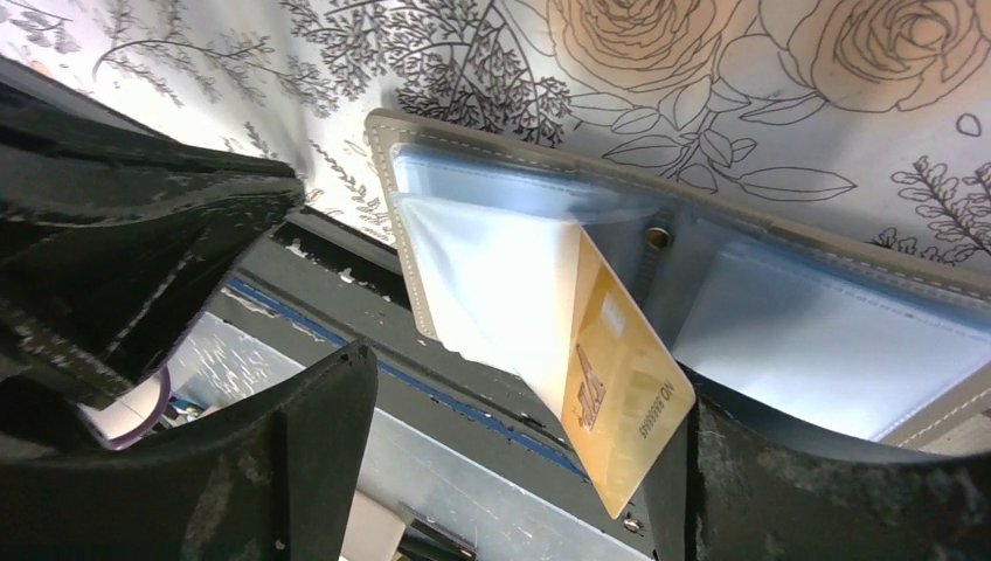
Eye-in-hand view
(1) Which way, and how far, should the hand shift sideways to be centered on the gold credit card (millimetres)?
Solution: right: 31 millimeters
